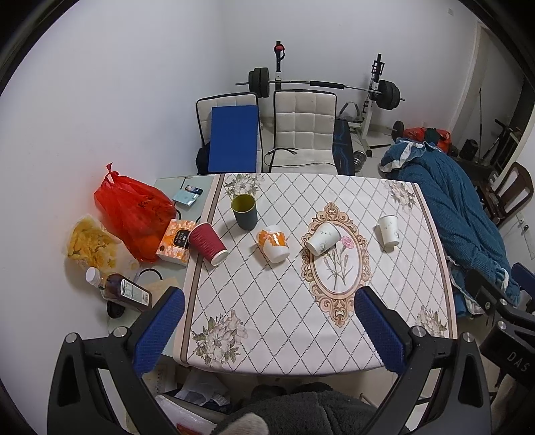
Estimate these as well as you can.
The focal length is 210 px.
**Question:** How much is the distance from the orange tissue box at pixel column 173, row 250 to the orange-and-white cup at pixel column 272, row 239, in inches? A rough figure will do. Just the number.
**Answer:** 12

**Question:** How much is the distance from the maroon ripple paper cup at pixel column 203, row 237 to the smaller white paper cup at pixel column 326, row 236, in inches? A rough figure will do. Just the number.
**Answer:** 14

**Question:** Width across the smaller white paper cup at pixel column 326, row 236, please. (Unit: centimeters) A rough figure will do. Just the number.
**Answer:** 6

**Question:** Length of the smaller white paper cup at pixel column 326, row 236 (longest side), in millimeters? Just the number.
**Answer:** 99

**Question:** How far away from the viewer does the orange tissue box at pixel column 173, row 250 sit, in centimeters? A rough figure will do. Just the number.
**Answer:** 57

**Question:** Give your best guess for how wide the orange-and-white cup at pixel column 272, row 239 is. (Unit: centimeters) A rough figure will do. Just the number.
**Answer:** 7

